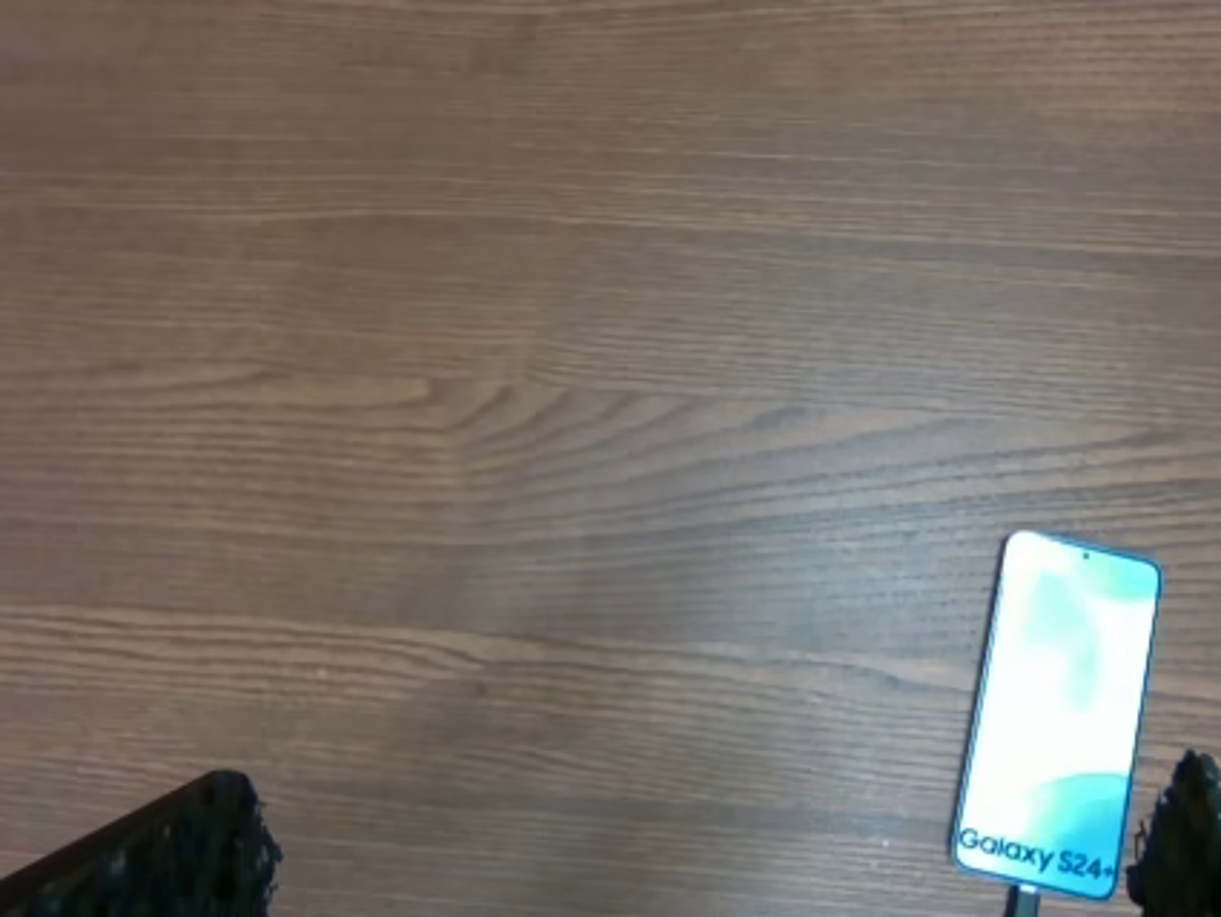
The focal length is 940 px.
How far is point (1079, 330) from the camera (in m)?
0.47
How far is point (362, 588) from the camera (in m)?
0.45
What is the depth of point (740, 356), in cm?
46.9
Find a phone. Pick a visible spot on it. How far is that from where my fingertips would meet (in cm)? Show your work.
Where the fingertips would meet: pixel (712, 827), depth: about 9.5 cm
Phone: pixel (1053, 740), depth: about 42.8 cm
Forward = object depth - fingertip depth = 42.8 - 9.5 = 33.3 cm
Right of the fingertips: about 15.4 cm
Down from the fingertips: about 7.8 cm
Total distance = sqrt(forward^2 + right^2 + down^2) = sqrt(33.3^2 + 15.4^2 + 7.8^2) = 37.5 cm
